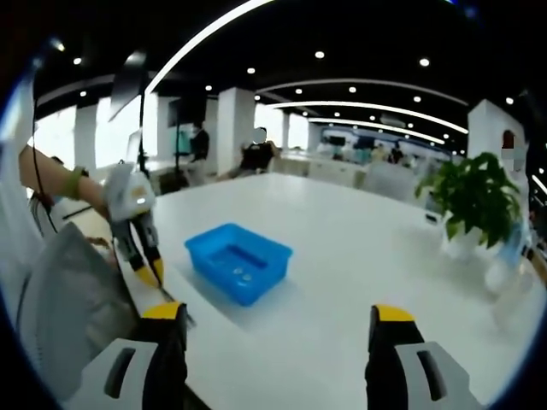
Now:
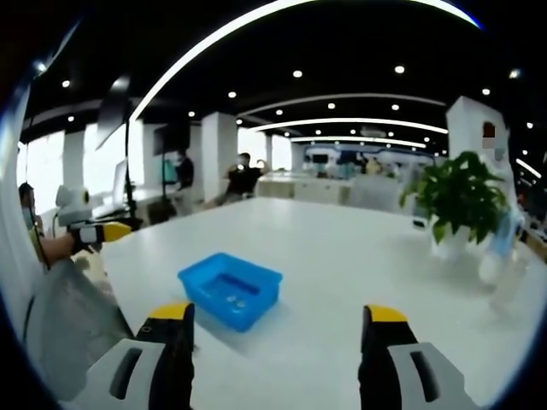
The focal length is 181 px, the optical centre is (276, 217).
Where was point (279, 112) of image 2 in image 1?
[298, 91]
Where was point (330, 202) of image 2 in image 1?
[344, 184]
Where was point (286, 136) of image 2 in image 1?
[304, 115]
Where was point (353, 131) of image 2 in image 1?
[372, 118]
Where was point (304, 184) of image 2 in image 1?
[319, 164]
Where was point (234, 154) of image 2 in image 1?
[251, 129]
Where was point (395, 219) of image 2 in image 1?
[408, 210]
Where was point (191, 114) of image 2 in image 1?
[208, 88]
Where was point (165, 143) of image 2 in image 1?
[179, 116]
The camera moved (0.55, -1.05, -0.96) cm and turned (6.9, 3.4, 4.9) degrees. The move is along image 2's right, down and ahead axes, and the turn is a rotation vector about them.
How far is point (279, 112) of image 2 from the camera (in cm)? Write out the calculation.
Same point in image 1: (298, 91)
Lens distortion: too large to triangulate
Depth by eye ≈ 416.8 cm
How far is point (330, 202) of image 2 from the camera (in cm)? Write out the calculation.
Same point in image 1: (344, 184)
Lens distortion: small
Corrected for the turn = (344, 184) rotated by (-6.9, -3.4, -4.9) degrees = (329, 202)
Shift in x = 329 − 330 = -1 px, too small to triangulate
Depth by eye ≈ 265.0 cm
